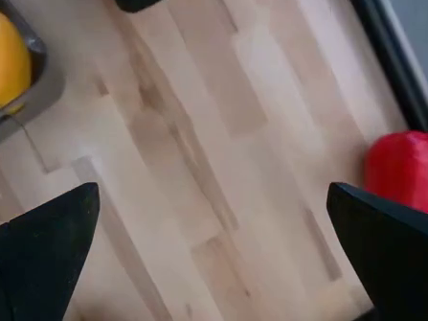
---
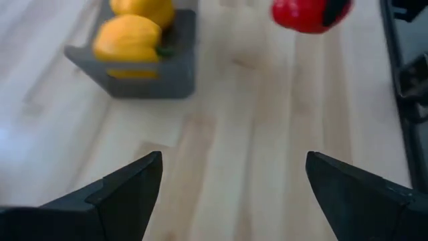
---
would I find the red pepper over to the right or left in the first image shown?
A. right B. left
A
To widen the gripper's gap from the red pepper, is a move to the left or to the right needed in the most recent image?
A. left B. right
A
